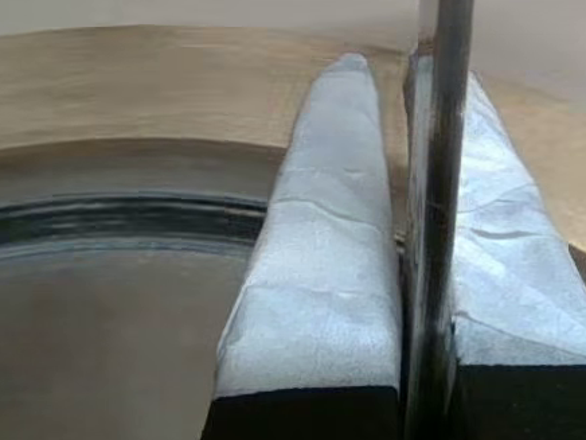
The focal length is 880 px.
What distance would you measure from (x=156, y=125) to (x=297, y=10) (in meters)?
0.046

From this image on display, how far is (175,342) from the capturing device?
5.08 inches

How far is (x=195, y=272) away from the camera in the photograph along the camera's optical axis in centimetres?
13.5

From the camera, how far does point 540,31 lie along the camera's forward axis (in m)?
0.169

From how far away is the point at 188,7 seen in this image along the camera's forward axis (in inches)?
6.73

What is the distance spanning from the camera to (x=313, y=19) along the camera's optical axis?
0.558ft

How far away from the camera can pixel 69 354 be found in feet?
0.418

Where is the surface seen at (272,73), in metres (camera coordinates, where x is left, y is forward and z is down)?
(0.004, 0.149, -0.025)

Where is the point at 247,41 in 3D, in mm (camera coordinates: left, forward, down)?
(8, 153, -32)

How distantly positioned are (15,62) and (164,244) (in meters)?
0.043

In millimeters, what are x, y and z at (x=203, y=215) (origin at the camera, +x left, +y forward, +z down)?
(14, 138, -1)

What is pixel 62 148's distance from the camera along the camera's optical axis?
13.9cm

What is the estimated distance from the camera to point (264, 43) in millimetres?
153

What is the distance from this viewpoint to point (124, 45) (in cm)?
15.1
